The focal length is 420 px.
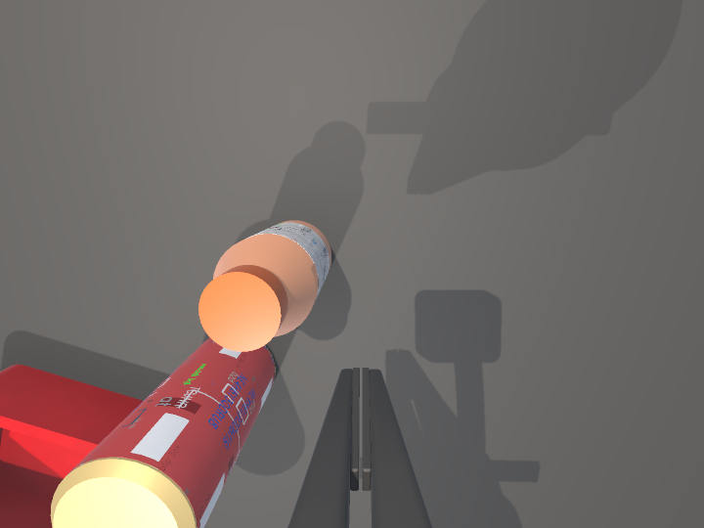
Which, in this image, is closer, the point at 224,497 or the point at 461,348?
the point at 461,348

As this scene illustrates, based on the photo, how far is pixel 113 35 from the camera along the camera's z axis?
23.9 cm

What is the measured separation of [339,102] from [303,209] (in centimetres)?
6.6

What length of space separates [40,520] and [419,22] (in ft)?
1.32

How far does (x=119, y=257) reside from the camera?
0.27m

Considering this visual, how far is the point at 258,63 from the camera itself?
0.783ft

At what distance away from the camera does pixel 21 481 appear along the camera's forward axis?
0.30m

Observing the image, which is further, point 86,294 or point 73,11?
point 86,294

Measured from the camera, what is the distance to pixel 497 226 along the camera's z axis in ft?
0.82

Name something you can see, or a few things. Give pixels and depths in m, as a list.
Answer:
- bottle (265, 286): 0.147 m
- tray (52, 420): 0.244 m
- can (170, 447): 0.156 m

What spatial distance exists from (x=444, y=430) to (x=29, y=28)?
35.3 centimetres

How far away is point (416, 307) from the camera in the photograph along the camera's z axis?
0.863 feet

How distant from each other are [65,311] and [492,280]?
27.7 centimetres

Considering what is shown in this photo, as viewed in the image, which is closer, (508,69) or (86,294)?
(508,69)

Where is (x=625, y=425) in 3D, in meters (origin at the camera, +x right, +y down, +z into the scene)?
(0.179, 0.106, 0.272)

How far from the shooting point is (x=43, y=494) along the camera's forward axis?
29.9cm

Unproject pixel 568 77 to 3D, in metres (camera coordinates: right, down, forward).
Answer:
(0.122, -0.105, 0.233)

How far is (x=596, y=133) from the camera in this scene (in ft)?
0.78
